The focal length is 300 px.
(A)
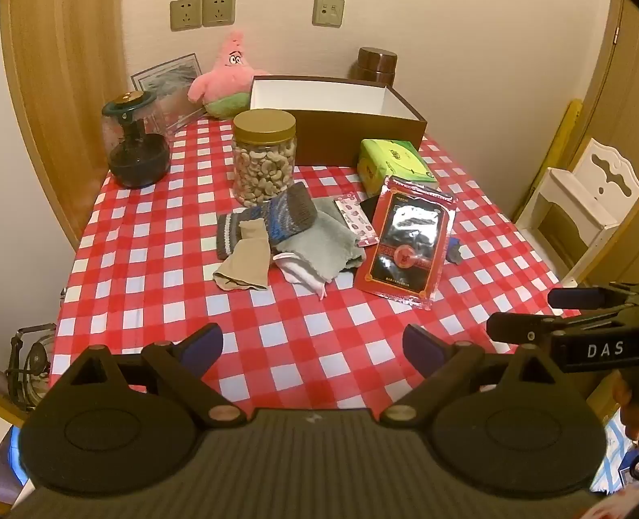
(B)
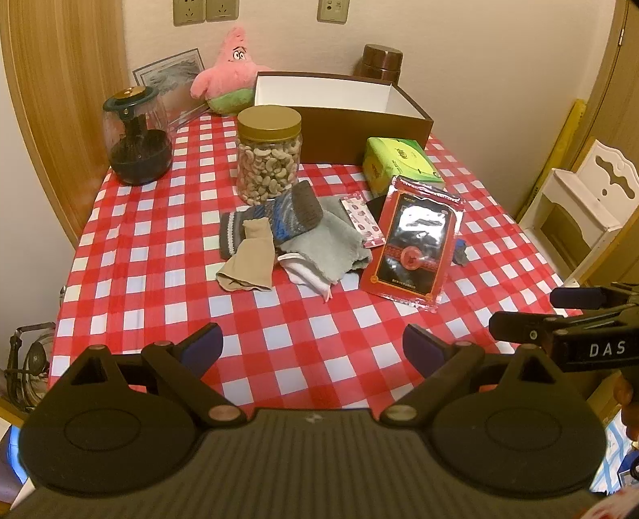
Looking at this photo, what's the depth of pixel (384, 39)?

28.2 inches or so.

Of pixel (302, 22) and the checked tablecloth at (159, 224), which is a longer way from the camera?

Pixel (302, 22).

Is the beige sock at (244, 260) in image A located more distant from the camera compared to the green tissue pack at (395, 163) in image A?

No

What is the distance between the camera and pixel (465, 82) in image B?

Pixel (465, 82) in image B sits about 34.8 inches away.

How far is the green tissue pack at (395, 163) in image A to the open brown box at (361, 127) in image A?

Estimated: 4.6 inches.

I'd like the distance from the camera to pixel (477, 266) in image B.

Depth: 17.1 inches.

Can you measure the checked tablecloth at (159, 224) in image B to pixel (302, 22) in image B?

That's roughly 25.9 inches.

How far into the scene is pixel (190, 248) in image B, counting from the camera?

Depth: 15.6 inches.

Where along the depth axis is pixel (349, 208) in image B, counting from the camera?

Approximately 15.8 inches.

